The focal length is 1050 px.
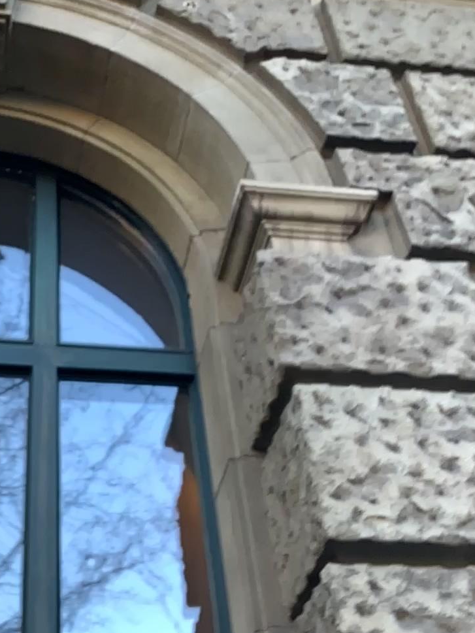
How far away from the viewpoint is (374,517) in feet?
8.11

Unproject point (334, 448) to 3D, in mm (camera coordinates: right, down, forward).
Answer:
(232, 317, 2575)

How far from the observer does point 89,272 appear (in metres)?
4.58

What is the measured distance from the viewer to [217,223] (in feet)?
11.8

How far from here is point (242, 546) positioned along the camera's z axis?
9.40ft

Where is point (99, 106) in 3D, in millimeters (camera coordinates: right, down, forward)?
(-511, -784, 3862)

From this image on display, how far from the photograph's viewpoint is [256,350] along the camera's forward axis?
3112mm

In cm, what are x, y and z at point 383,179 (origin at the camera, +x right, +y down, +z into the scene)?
(47, -44, 341)

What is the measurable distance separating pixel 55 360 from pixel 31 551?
693mm

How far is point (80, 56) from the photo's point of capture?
12.5 feet

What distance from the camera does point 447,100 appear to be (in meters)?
3.78

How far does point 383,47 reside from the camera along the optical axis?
3982 mm

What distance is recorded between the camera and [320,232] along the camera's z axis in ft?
10.6
